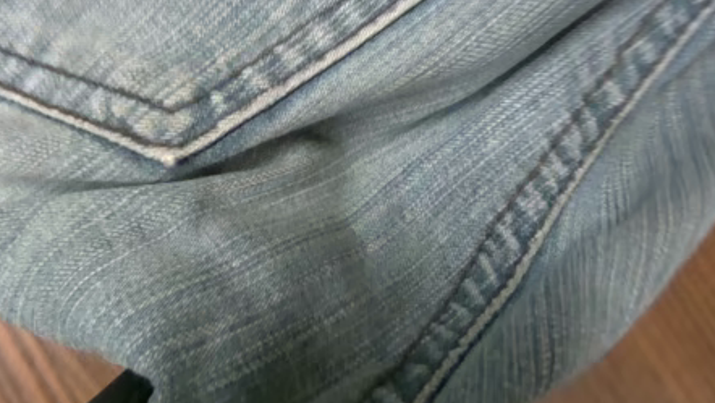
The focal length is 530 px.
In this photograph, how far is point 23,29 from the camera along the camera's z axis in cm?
11.2

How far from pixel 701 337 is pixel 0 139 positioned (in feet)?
0.589

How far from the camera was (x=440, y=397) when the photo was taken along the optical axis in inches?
3.11

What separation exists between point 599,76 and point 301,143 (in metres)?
0.065

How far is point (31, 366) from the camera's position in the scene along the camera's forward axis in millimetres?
129

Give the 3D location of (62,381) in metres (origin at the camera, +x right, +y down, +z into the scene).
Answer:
(-0.077, 0.047, 0.130)

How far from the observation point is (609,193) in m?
0.115

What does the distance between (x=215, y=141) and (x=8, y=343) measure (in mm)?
82

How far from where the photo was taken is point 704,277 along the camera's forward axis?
5.87 inches

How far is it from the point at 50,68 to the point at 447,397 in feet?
0.344

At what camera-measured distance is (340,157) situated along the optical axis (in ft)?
0.375

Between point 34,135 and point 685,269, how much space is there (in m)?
0.163

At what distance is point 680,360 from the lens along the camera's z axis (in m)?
0.150

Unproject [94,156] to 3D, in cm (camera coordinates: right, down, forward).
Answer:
(-5.5, -0.9, 10.3)

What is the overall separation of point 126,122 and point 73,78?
0.058ft

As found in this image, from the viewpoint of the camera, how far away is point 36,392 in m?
0.129

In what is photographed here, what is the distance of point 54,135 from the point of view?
10.4 cm

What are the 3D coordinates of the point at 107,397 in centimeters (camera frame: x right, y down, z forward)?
(-3.5, 2.7, 7.0)
